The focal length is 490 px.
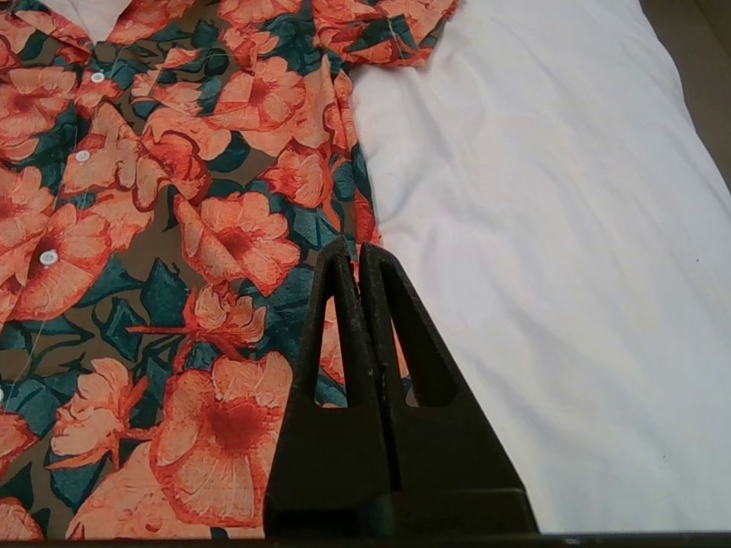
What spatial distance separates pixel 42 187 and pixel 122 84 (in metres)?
0.123

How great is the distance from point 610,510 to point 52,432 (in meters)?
0.313

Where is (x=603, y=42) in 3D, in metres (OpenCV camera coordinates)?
(0.225, -0.221, 0.487)

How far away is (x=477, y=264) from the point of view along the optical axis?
0.343 metres

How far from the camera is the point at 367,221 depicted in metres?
0.354

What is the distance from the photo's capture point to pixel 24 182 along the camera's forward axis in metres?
0.380

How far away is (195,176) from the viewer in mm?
376

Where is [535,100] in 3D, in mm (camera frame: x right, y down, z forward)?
(144, -148, 435)

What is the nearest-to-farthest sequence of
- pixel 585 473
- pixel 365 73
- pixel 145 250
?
pixel 585 473, pixel 145 250, pixel 365 73

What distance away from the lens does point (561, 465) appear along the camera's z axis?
27.5cm

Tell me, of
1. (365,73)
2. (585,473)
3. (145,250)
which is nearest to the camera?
(585,473)

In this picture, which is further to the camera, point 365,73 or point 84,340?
point 365,73

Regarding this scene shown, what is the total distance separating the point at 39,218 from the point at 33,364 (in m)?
0.131

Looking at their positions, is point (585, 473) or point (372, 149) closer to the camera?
point (585, 473)

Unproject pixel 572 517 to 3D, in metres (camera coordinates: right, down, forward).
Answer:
(0.106, 0.127, 0.262)

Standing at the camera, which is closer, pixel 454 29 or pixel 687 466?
pixel 687 466

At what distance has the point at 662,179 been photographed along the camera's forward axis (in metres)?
0.395

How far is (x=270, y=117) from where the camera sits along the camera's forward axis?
0.429 m

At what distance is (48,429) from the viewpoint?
0.891 ft

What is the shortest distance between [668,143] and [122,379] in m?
0.449

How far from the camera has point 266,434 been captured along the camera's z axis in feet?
0.888

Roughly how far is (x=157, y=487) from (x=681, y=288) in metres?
0.352

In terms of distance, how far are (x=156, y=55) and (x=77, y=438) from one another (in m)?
0.370
